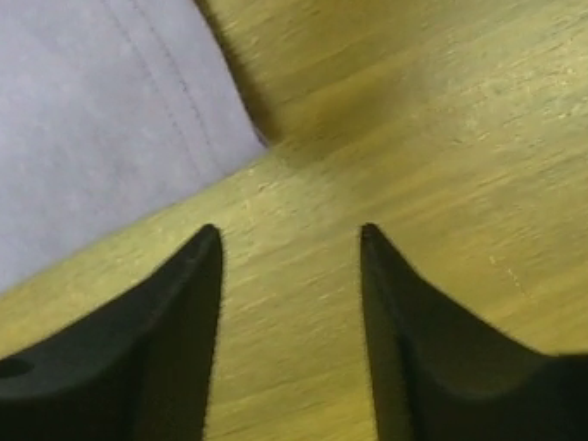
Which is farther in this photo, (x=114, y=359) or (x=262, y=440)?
(x=262, y=440)

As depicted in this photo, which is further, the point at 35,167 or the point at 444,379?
the point at 35,167

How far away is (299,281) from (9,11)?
0.10 metres

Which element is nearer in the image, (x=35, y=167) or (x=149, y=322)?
(x=149, y=322)

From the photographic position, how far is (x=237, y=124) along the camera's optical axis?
0.17 metres

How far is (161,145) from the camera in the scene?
17.7 cm

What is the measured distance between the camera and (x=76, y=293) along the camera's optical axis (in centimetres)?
20.1

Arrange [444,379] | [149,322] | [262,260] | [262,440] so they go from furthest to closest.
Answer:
[262,440] > [262,260] > [149,322] > [444,379]

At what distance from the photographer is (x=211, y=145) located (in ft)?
0.58

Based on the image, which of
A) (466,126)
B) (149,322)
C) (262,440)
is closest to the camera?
(149,322)

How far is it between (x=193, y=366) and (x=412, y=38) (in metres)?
0.09

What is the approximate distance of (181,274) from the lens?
117mm

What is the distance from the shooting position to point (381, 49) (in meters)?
0.16

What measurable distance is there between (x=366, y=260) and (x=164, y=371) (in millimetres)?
51

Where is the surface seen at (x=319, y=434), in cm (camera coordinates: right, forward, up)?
(0.8, 21.9, -6.7)

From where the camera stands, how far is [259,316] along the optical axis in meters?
0.20

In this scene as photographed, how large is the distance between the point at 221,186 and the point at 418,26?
6.6 centimetres

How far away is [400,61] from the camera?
163mm

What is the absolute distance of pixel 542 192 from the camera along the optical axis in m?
0.18

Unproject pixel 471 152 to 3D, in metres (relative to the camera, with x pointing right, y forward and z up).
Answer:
(0.046, 0.172, 0.018)

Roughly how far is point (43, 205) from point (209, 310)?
7.9cm

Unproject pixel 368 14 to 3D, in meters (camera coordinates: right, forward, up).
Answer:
(0.018, 0.158, 0.049)
